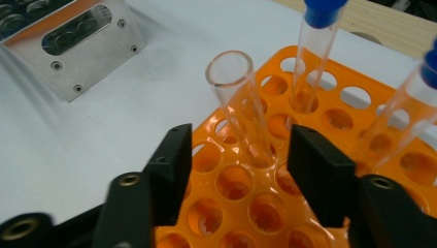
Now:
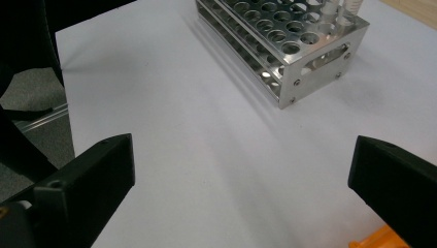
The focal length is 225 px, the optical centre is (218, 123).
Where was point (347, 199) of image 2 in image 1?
hidden
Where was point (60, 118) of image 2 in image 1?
out of view
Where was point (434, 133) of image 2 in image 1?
hidden
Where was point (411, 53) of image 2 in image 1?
[213, 11]
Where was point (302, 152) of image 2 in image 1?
[84, 147]
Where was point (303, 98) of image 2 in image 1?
[97, 83]
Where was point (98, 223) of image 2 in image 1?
on the gripper
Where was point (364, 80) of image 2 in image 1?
[165, 47]
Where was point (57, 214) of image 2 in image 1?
on the gripper
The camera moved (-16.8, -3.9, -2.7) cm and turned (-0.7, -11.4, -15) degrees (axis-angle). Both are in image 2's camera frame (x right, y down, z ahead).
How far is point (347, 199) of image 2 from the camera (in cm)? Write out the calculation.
Match in image 1: hidden, so can't triangulate
Depth by eye: about 21.0 cm
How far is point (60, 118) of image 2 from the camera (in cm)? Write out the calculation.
Match in image 1: out of view, so can't triangulate
Depth by eye: about 118.8 cm
